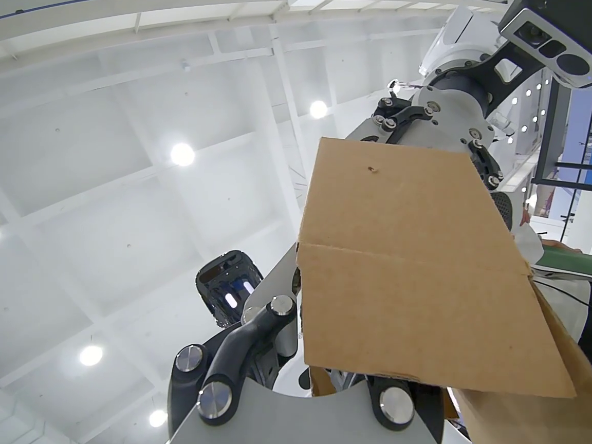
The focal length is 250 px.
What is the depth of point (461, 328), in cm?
6.2
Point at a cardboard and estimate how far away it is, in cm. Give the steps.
Location: (415, 275)
Endpoints: (297, 253), (529, 277)
Size in the image = sqrt((529 - 297)^2 + (277 - 253)^2) = 233 px
Actual size: about 7.3 cm
Distance from the camera = focal length * actual size / size in the image = 250 * 7.3 / 233 = 7.8 cm
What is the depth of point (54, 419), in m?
3.723
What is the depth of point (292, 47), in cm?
363.5
